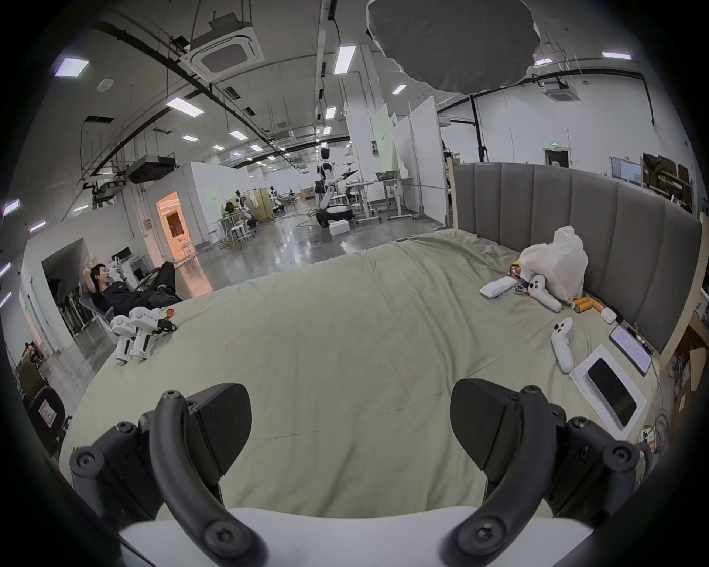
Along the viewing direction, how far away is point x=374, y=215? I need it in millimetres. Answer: 4118 millimetres, roughly.
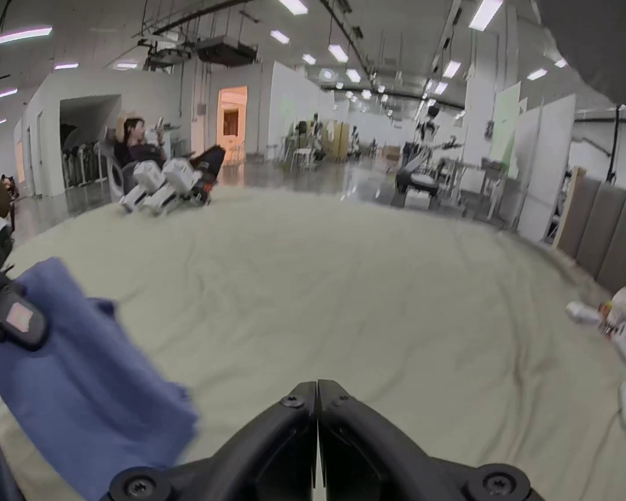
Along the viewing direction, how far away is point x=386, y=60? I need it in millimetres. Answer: 5940 millimetres, roughly.
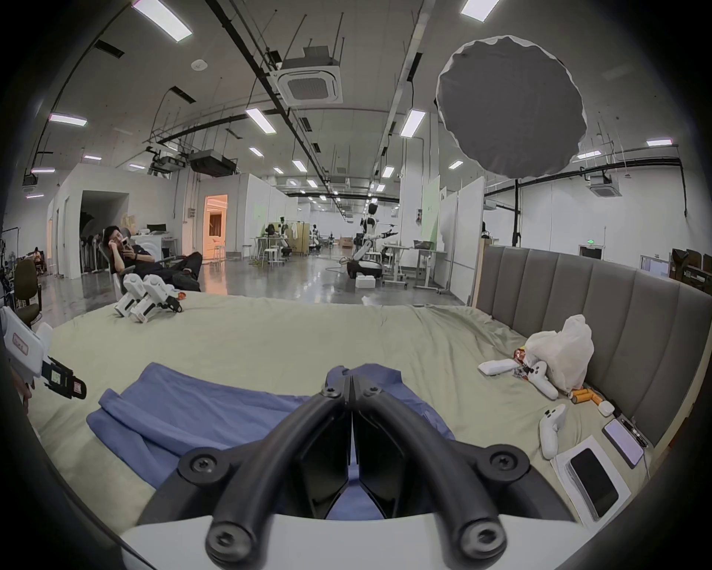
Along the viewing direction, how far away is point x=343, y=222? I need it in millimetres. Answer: 7258 millimetres, roughly.
